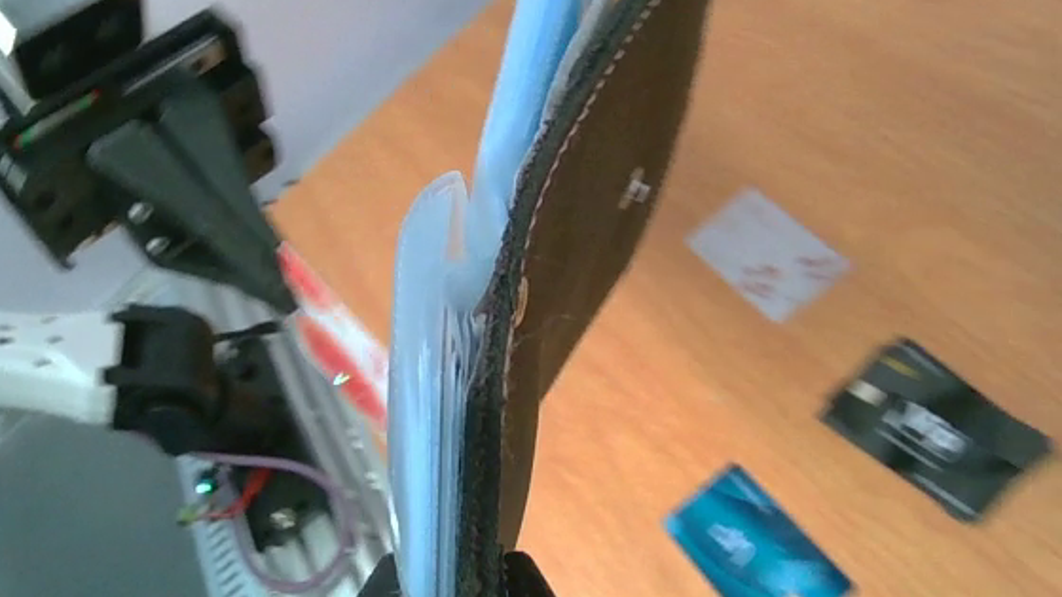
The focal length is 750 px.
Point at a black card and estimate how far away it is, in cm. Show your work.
Location: (907, 408)
Endpoints: (903, 476), (969, 385)
Size in pixels = √((969 - 903)² + (476 - 385)²) = 112 px
Actual size ≈ 5.6 cm
Depth = focal length · actual size / size in pixels = 750 · 5.6 / 112 = 37.5 cm
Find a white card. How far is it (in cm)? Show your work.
Location: (772, 260)
Endpoints: (737, 289), (796, 221)
Size in pixels = √((796 - 737)² + (289 - 221)²) = 90 px
Actual size ≈ 5.4 cm
Depth = focal length · actual size / size in pixels = 750 · 5.4 / 90 = 45.0 cm
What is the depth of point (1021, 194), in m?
0.39
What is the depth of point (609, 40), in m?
0.10
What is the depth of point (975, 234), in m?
0.39
